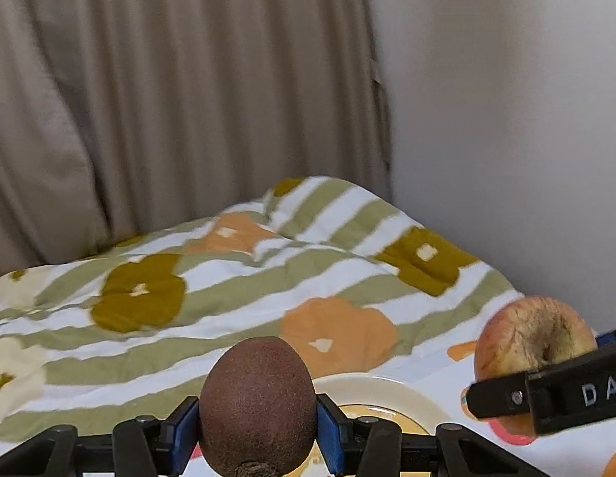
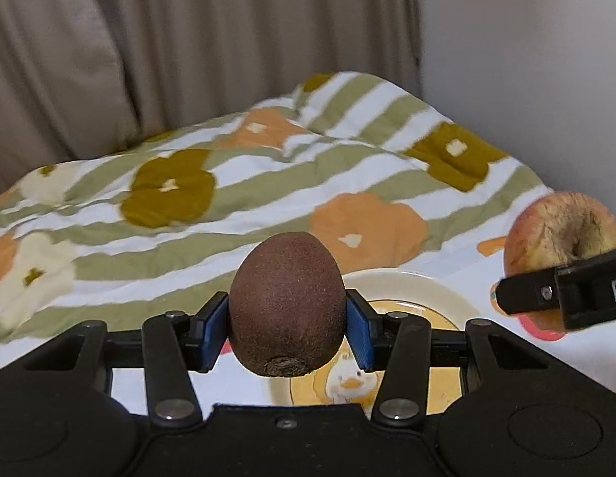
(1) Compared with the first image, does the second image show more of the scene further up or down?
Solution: Down.
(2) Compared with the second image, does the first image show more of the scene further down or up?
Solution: Up.
